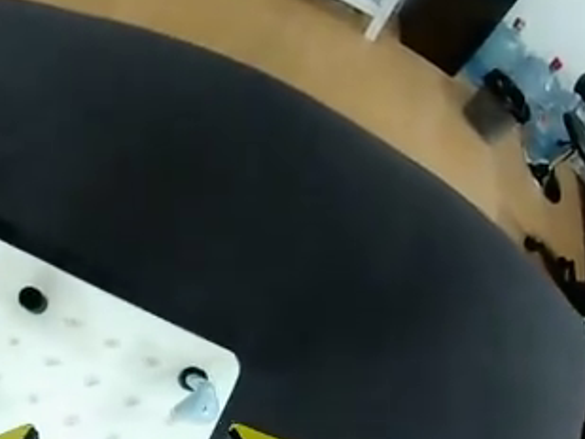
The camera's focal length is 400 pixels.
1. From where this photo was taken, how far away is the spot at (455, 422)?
0.220 meters
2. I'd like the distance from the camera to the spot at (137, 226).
0.189 meters
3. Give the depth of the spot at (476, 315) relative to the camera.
0.257 meters
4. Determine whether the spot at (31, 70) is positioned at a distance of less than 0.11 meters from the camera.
No
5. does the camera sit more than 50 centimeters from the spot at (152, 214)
No
